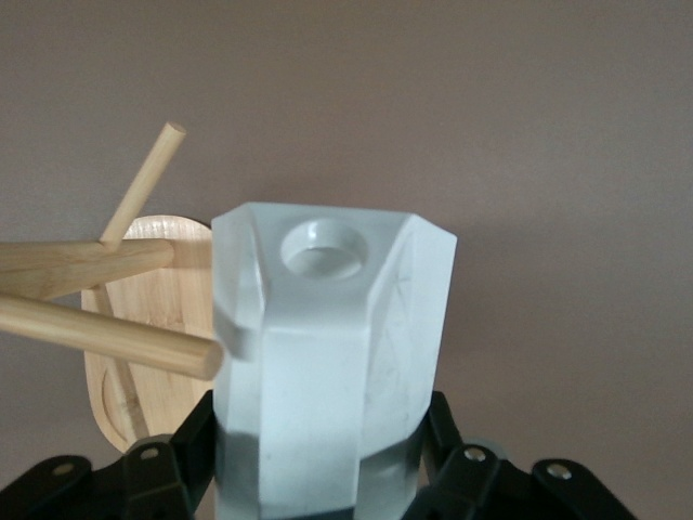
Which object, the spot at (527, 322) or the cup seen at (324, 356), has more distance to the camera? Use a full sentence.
Of the two, the spot at (527, 322) and the cup seen at (324, 356), the farther is the spot at (527, 322).
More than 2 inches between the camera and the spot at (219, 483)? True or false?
true
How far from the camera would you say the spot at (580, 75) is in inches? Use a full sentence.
Looking through the camera, the spot at (580, 75) is about 16.4 inches away.
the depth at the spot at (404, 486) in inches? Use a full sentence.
The camera sees the spot at (404, 486) at a depth of 5.0 inches.
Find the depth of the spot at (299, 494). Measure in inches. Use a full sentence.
The spot at (299, 494) lies at roughly 4.0 inches from the camera.
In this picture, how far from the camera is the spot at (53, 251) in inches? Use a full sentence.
The spot at (53, 251) lies at roughly 6.7 inches from the camera.
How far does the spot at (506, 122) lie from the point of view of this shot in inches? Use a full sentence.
The spot at (506, 122) appears at a camera distance of 16.0 inches.
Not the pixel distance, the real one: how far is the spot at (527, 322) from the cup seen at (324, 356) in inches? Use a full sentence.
A straight line from the spot at (527, 322) to the cup seen at (324, 356) would be 15.0 inches long.
